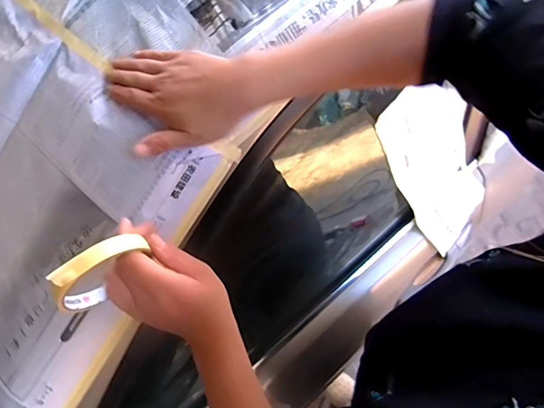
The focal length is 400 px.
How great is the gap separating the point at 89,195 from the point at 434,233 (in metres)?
0.648

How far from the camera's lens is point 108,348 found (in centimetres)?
45.7

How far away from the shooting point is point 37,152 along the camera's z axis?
0.458 metres

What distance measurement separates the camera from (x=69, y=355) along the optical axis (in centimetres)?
44.4

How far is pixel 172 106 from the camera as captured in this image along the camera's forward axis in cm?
38.3

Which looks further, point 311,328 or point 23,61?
point 311,328

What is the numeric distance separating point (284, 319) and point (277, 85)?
640mm

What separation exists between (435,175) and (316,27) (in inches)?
16.95

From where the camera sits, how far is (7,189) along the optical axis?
47.7 centimetres

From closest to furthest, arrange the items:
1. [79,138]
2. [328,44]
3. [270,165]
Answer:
[328,44] → [79,138] → [270,165]

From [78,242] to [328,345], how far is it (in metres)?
0.636

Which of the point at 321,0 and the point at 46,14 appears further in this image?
the point at 46,14

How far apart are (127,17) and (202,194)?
0.219m

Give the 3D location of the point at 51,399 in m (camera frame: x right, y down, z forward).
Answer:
(-0.253, 0.224, 0.458)

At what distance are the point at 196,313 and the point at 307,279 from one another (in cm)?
55.7

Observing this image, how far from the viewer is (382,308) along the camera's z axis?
89.4 centimetres

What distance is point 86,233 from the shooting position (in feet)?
1.408

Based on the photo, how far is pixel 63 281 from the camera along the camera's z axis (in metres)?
0.303

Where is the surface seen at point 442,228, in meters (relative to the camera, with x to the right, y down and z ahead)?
(0.350, 0.050, 0.814)

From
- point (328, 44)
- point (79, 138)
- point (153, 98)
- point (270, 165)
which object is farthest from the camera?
point (270, 165)

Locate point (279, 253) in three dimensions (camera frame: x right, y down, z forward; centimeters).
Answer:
(1.7, 11.1, 88.9)

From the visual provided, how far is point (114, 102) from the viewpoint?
1.405 ft
